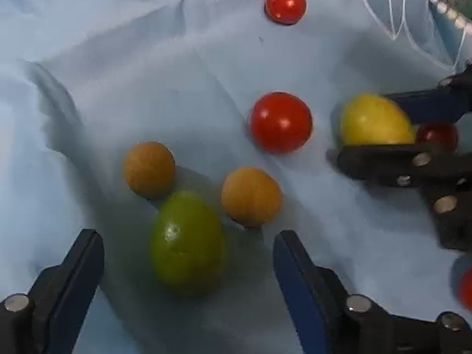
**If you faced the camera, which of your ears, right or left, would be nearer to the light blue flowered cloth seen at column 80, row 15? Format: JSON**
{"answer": "right"}

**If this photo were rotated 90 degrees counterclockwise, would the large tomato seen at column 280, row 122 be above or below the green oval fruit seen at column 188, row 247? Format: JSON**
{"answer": "above"}

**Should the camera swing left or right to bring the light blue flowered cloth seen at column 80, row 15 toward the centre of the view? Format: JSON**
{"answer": "left"}

